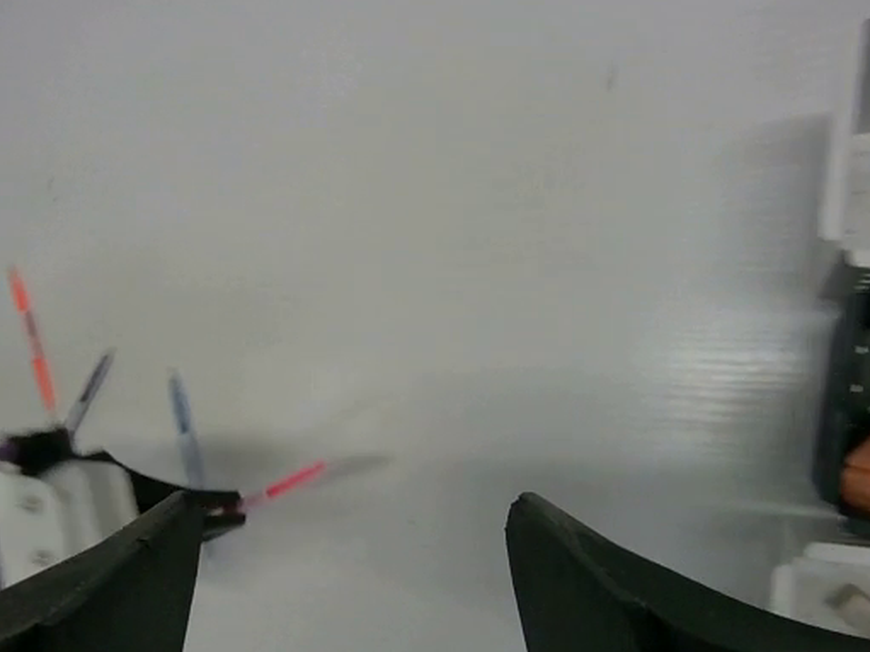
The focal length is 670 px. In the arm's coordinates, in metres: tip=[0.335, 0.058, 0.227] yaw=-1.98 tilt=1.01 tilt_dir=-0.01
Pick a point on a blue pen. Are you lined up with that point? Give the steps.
Blue pen: pixel (181, 412)
Where the gripper would land if it went straight down: (596, 464)
Offset right in the picture ≈ -0.302 m
Offset up in the picture ≈ 0.033 m
Picture right, in the arm's axes = (cos(yaw), sin(yaw)) = (cos(-1.98), sin(-1.98)) = (-0.398, -0.917)
Picture up, in the arm's axes = (-sin(yaw), cos(yaw)) = (0.917, -0.398)
Move = offset right * picture right + offset up * picture up = -0.302 * (-0.398, -0.917) + 0.033 * (0.917, -0.398) = (0.150, 0.264) m
Goal = tip + move = (0.335, 0.058) + (0.150, 0.264) = (0.485, 0.322) m
Distance to move = sqrt(0.150^2 + 0.264^2) = 0.304 m
Lined up (within 0.02 m)? 0.304 >= 0.02, so no
